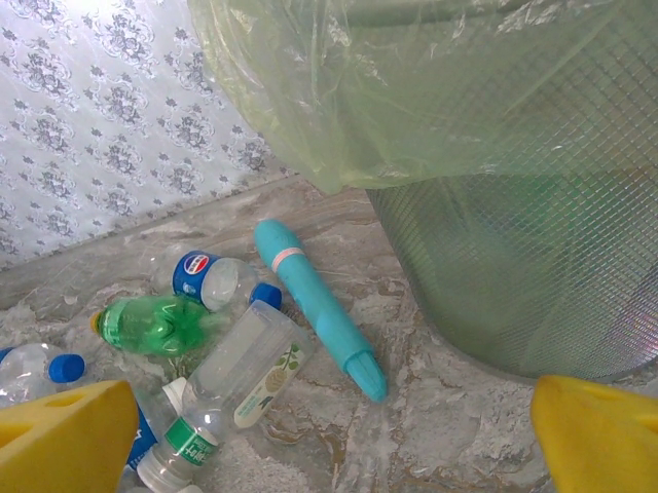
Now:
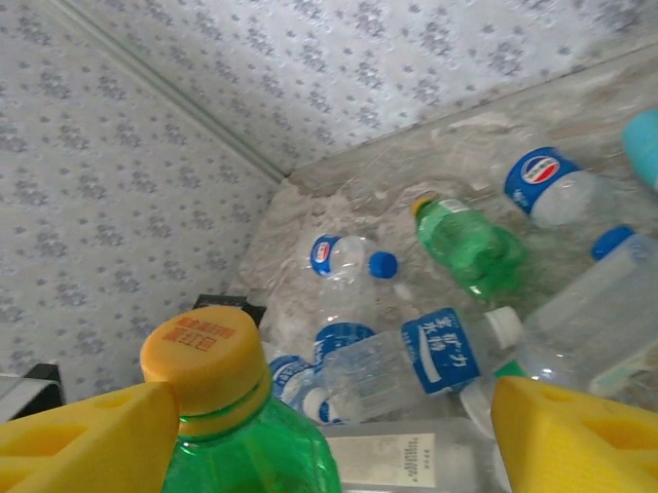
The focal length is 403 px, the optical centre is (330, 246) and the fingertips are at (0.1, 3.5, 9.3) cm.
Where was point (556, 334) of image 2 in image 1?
[207, 383]
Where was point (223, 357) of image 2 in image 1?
out of view
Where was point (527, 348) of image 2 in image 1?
[189, 402]
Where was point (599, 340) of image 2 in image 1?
[235, 379]
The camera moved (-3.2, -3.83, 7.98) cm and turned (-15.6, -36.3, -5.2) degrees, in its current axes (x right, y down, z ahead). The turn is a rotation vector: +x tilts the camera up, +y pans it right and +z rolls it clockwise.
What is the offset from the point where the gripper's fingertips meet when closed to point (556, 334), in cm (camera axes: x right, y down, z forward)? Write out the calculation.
In image 1: (207, 383)
Lens distortion: small
Corrected for the turn = (207, 383) rotated by (15.6, 36.3, 5.2) degrees = (466, 266)
Parallax in x = 466 - 556 = -90 px
Pixels from centre = 466 - 330 = 136 px
Depth = (focal length * move right - pixels from centre * move ahead) / parallax = (403 * (-3.2) - 136 * 7.98) / (-90) = (-1289.6 - 1085.28) / (-90) = -2374.88 / (-90) = 26.4 cm
Right of the camera ≈ 15.0 cm
Down from the camera ≈ 5.8 cm
Offset = (right, down, depth) - fingertips = (15.0, 5.8, 26.4) - (0.1, 3.5, 9.3) = (14.9, 2.3, 17.1) cm
Between the fingers? no
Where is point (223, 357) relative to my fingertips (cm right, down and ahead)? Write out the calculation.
In image 1: out of view, so can't triangulate
Depth by eye ≈ 9.2 cm
Right of the camera = (x - centre x) * depth / focal length = (223 - 330) * 9.2 / 403 = -2.4 cm
Down from the camera = (y - centre y) * depth / focal length = (357 - 246) * 9.2 / 403 = 2.5 cm
Offset = (right, down, depth) - fingertips = (-2.4, 2.5, 9.2) - (0.1, 3.5, 9.3) = (-2.5, -1.0, -0.1) cm
Between the fingers? maybe
